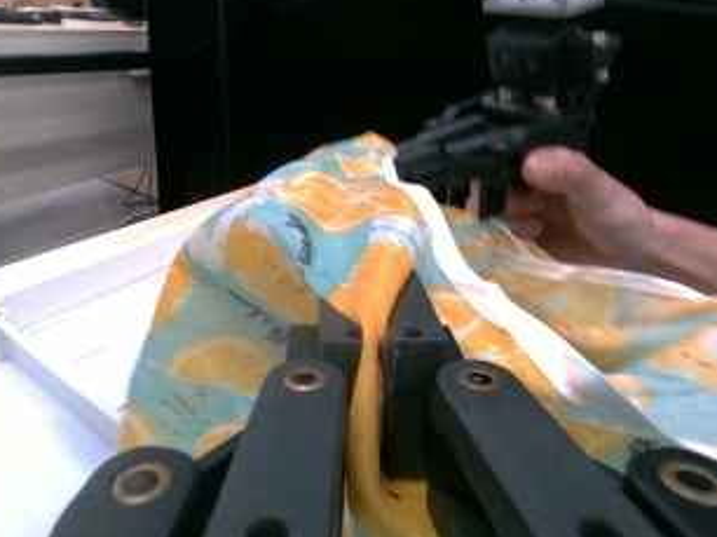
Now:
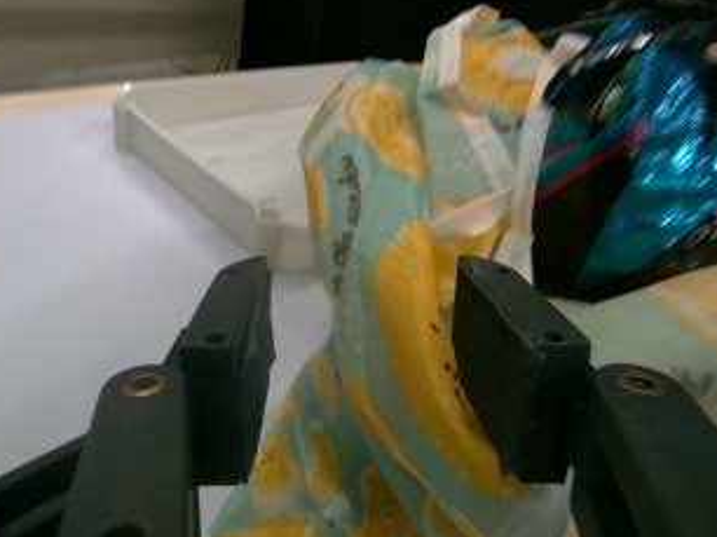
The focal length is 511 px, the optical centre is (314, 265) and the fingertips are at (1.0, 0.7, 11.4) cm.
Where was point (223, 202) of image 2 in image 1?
[92, 413]
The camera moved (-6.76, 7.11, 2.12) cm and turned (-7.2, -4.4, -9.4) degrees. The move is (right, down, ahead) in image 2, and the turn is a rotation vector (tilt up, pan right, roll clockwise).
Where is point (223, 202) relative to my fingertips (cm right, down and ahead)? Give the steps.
Same point in image 1: (92, 413)
Lens distortion: small
With the camera's turn undone = (92, 413) rotated by (7.2, 4.4, 9.4) degrees = (127, 310)
Disparity in y = 310 − 202 = 108 px
Pixels from centre = 310 − 265 = 45 px
Depth = (focal length × move down − pixels from centre × move ahead) ÷ disparity = (511 × 7.11 − 45 × 2.12) ÷ 108 = (3633.21 − 95.4) ÷ 108 = 3537.81 ÷ 108 = 32.8 cm
Right of the camera = (x − centre x) × depth ÷ focal length = (223 − 314) × 32.8 ÷ 511 = -5.8 cm
Down from the camera = (y − centre y) × depth ÷ focal length = (202 − 265) × 32.8 ÷ 511 = -4.0 cm
Offset = (right, down, depth) − fingertips = (-5.8, -4.0, 32.8) − (1.0, 0.7, 11.4) = (-6.8, -4.7, 21.4) cm
Is that point where the fingertips would close? no
